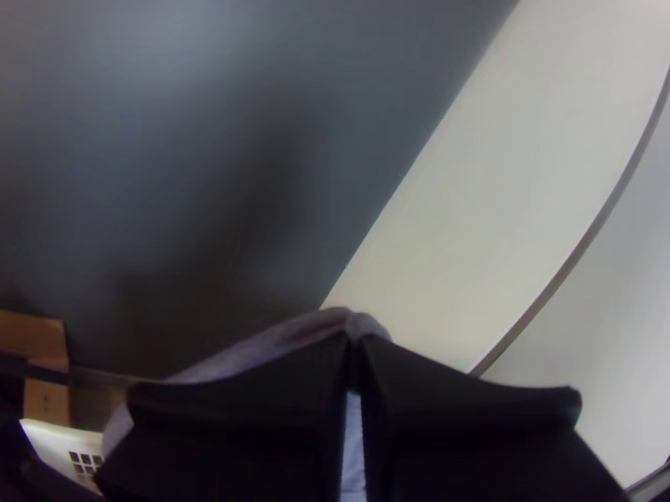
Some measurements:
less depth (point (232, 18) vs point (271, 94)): point (232, 18)
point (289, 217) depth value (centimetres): 88.1
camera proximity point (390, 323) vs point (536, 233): point (536, 233)
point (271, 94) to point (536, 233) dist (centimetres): 65.0
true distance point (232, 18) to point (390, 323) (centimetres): 85.3
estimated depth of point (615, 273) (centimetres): 41.1
